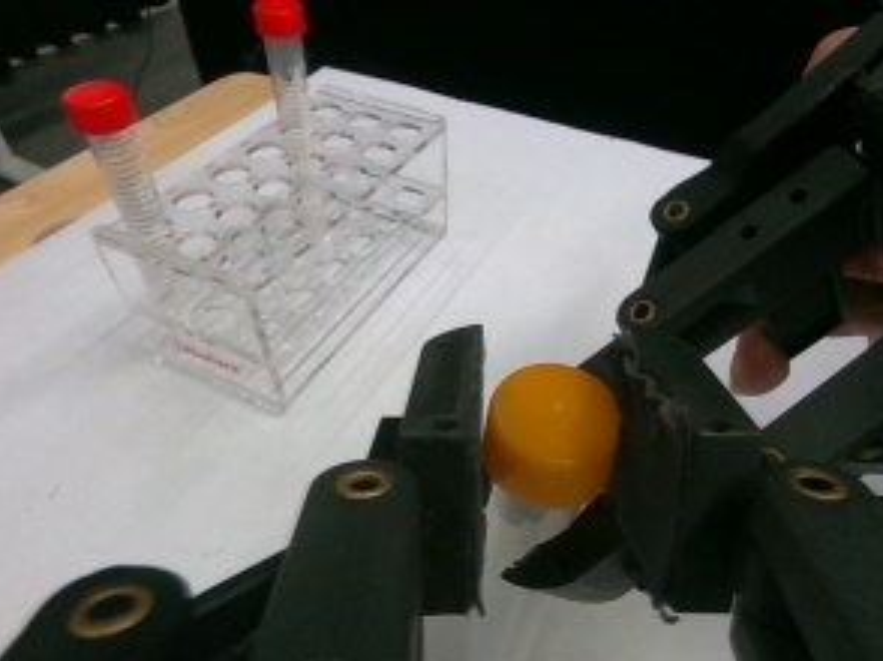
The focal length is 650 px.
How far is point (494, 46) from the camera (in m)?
1.000
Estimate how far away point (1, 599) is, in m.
0.229
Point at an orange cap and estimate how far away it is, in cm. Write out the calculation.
Pixel: (551, 437)
Edge pixels: (541, 510), (562, 364)
Apparent size = sqrt((562 - 541)**2 + (510 - 364)**2) = 148 px
Real size ~ 2.3 cm
Depth = focal length * real size / apparent size = 650 * 2.3 / 148 = 10.1 cm
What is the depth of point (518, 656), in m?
0.215
